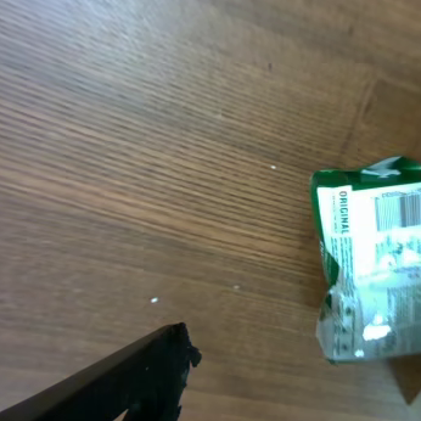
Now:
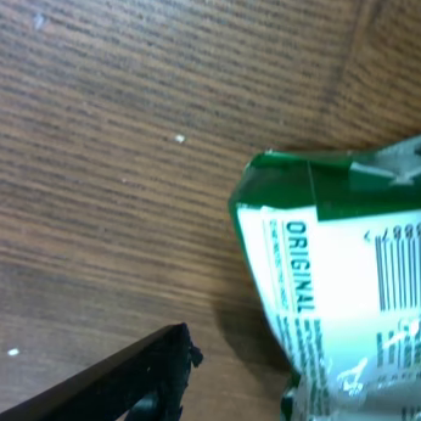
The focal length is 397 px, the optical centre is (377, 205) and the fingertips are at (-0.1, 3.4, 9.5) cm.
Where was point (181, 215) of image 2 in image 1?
[268, 208]
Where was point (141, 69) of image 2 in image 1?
[260, 135]
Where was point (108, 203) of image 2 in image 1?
[231, 202]
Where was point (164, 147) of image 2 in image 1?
[264, 172]
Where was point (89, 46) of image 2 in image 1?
[238, 126]
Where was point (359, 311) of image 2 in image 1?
[368, 231]
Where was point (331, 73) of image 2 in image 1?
[346, 135]
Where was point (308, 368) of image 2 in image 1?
[345, 264]
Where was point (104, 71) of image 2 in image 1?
[242, 136]
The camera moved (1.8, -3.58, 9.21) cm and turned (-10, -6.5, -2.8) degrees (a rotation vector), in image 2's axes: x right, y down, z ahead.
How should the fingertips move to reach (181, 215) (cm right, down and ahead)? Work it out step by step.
Match in image 1: (268, 208)
Lens distortion: small
Without the rotation = (268, 208) rotated by (10, 6.5, 2.8) degrees = (316, 135)
Parallax in x = 316 − 181 = 135 px
Pixels from centre = 316 − 377 = -61 px
Depth = (focal length × move right − pixels from centre × move ahead) / parallax = (397 × 1.8 − (-61) × 9.21) / 135 = (714.6 − (-561.81)) / 135 = 1276.41 / 135 = 9.5 cm
Right of the camera = (x − centre x) × depth / focal length = (181 − 377) × 9.5 / 397 = -4.7 cm
Down from the camera = (y − centre y) × depth / focal length = (215 − 205) × 9.5 / 397 = 0.2 cm
Offset = (right, down, depth) − fingertips = (-4.7, 0.2, 9.5) − (-0.1, 3.4, 9.5) = (-4.6, -3.2, 0.0) cm
Would the fingertips close on that exact spot? no
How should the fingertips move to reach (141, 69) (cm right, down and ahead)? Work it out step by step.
Match in image 1: (260, 135)
Lens distortion: small
Without the rotation = (260, 135) rotated by (10, 6.5, 2.8) degrees = (309, 59)
Parallax in x = 309 − 141 = 168 px
Pixels from centre = 309 − 377 = -68 px
Depth = (focal length × move right − pixels from centre × move ahead) / parallax = (397 × 1.8 − (-68) × 9.21) / 168 = (714.6 − (-626.28)) / 168 = 1340.88 / 168 = 8.0 cm
Right of the camera = (x − centre x) × depth / focal length = (141 − 377) × 8.0 / 397 = -4.8 cm
Down from the camera = (y − centre y) × depth / focal length = (69 − 205) × 8.0 / 397 = -2.7 cm
Offset = (right, down, depth) − fingertips = (-4.8, -2.7, 8.0) − (-0.1, 3.4, 9.5) = (-4.7, -6.1, -1.5) cm
Would the fingertips close on that exact spot? no
